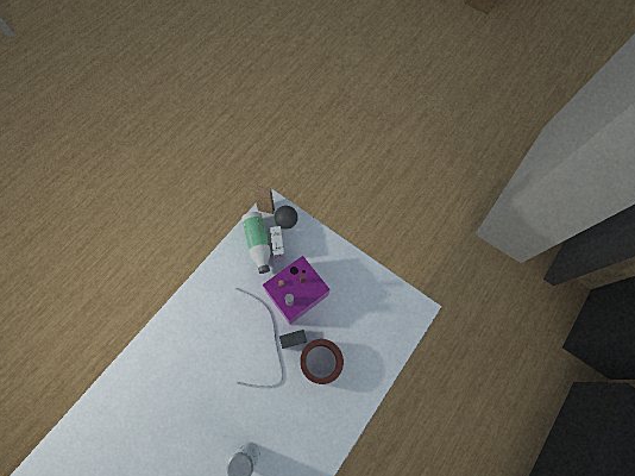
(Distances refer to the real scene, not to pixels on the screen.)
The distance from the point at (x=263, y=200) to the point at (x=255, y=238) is 11 centimeters.
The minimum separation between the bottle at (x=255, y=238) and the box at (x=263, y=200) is 2 centimeters.
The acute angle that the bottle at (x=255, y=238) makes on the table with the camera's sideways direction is 75 degrees.
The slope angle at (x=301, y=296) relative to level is 0 degrees.
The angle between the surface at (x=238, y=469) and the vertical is 90 degrees.
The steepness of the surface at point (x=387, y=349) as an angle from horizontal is 0 degrees.
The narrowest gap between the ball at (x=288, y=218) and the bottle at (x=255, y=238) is 3 centimeters.
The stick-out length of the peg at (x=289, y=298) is 4 centimeters.
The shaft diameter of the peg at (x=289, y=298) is 2 centimeters.
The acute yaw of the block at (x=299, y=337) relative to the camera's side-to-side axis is 16 degrees.
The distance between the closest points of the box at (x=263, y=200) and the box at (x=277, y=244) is 7 centimeters.
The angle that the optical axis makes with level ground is 68 degrees.
